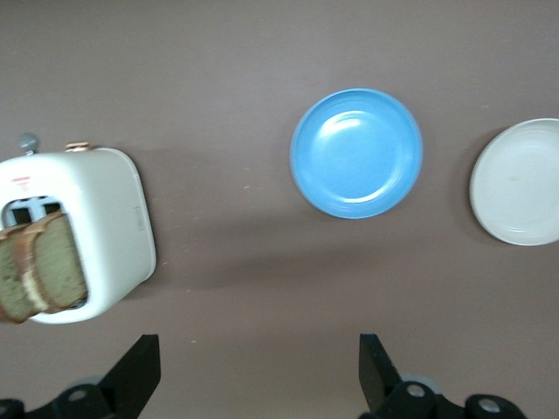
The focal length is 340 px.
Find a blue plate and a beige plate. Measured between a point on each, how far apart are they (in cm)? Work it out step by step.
Blue plate: pixel (356, 154), depth ≈ 53.4 cm
Beige plate: pixel (519, 183), depth ≈ 53.7 cm
Offset in the image plane ≈ 26.6 cm
Depth offset = 53.7 − 53.4 = 0.3 cm
Straight-line distance = √(offset in the image plane² + depth offset²) = √(26.6² + 0.3²) = 26.6 cm
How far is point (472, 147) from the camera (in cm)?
53.4
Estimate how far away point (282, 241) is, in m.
0.575
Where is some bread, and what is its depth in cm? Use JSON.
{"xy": [44, 270], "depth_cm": 37.4}
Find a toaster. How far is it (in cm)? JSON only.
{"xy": [113, 219], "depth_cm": 46.2}
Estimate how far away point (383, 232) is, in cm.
56.6
